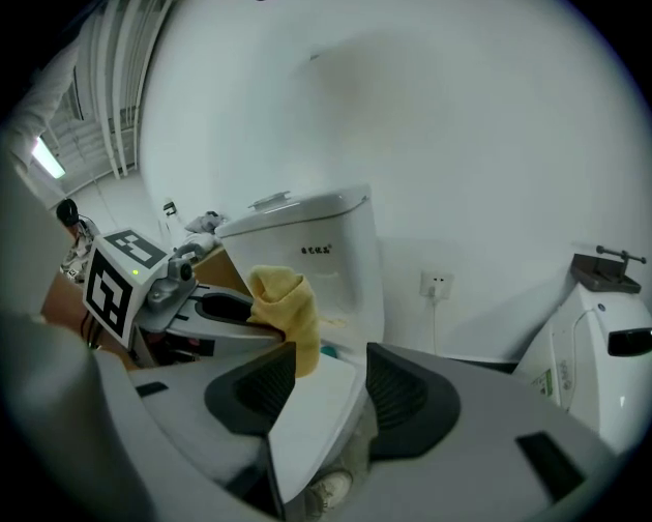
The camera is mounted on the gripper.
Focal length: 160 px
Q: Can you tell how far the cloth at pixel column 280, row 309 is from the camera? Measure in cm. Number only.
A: 13.1
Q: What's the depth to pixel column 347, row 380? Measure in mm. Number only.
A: 242
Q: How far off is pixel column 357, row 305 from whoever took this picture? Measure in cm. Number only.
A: 23.8
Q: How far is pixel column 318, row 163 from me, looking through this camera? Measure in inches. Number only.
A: 14.0
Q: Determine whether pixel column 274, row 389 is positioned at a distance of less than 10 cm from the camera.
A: Yes.
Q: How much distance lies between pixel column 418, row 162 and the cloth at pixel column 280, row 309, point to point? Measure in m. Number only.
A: 0.351
